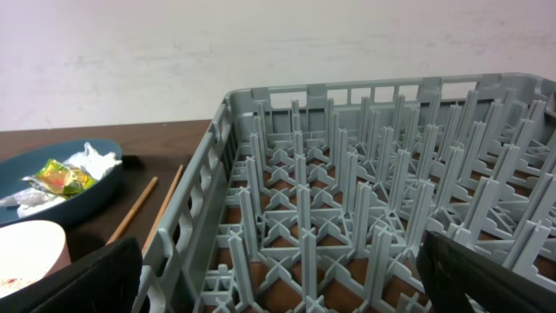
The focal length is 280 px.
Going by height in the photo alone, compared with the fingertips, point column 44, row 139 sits higher.
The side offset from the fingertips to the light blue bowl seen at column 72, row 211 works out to 0.25 m left.
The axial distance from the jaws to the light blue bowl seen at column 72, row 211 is 0.20 m.
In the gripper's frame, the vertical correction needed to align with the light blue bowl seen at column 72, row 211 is 0.13 m down.
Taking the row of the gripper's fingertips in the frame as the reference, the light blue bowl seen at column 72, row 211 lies above it.
